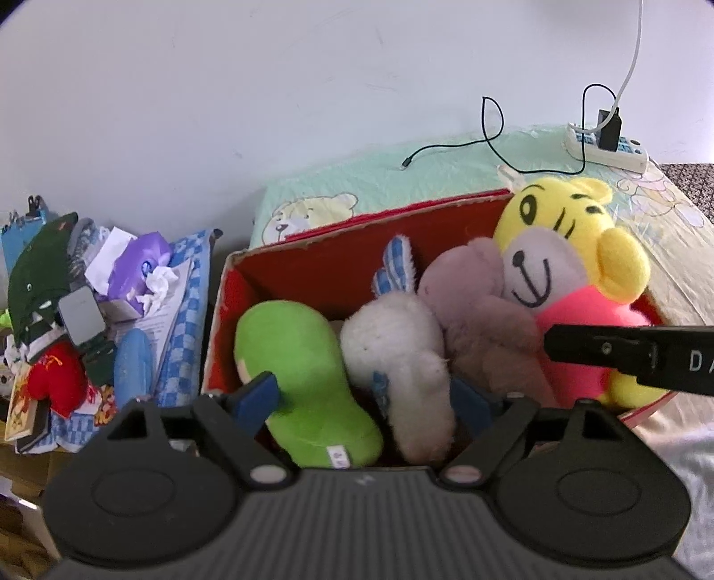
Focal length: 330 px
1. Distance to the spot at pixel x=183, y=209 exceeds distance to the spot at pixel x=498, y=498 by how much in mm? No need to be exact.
Roughly 563 millimetres.
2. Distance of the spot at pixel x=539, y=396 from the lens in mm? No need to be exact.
172 millimetres or so.
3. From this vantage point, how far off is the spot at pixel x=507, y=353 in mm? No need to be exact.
That's 188 millimetres.
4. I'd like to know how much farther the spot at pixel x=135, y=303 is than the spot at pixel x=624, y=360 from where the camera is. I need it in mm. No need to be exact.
Roughly 336 millimetres.
